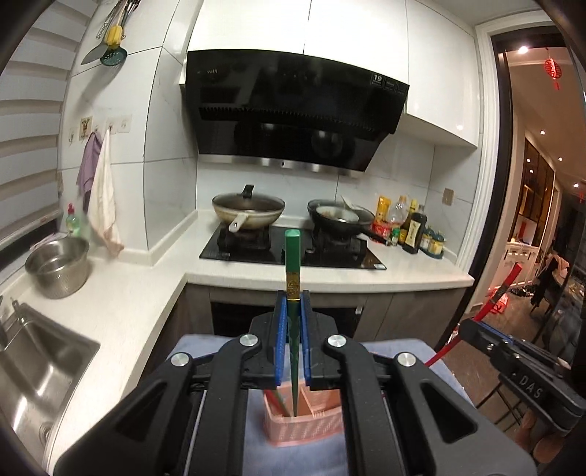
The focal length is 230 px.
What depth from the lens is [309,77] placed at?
2.282 ft

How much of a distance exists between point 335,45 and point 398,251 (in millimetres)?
1050

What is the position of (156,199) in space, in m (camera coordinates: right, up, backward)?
(-0.492, 0.139, -0.696)

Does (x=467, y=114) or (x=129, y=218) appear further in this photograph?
(x=467, y=114)

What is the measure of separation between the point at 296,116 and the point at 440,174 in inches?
39.16

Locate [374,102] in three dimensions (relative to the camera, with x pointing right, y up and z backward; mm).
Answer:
(332, 553, -759)

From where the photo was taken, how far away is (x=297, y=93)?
74.7cm

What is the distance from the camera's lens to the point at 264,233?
1035 mm

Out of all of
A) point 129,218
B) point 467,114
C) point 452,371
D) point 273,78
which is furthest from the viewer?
point 452,371

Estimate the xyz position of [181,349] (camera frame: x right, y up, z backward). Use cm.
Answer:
(-28.3, -28.4, -47.1)

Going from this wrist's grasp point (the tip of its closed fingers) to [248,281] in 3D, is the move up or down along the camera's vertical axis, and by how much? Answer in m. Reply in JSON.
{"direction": "down", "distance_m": 0.109}

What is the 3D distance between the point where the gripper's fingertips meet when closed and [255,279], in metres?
0.622

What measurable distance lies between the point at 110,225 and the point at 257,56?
78.1cm

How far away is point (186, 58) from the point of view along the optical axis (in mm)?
615

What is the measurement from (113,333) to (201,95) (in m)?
0.868

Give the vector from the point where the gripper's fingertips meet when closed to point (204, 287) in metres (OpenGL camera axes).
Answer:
(-0.311, -0.140, -0.603)

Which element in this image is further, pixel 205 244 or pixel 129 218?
pixel 205 244

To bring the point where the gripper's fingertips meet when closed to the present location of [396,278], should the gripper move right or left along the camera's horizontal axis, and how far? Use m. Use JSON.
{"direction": "right", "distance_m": 0.422}

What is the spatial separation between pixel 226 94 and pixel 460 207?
4.276 feet

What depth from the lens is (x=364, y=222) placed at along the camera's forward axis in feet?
3.072

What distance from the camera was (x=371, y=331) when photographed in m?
0.913

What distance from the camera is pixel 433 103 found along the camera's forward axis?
0.742 meters

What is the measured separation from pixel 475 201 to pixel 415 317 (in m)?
0.686

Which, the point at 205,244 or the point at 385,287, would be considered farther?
the point at 205,244

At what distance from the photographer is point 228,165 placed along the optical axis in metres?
1.150

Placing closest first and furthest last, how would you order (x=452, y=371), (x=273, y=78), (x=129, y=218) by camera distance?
1. (x=129, y=218)
2. (x=273, y=78)
3. (x=452, y=371)

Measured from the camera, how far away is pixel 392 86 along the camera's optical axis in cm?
69.4
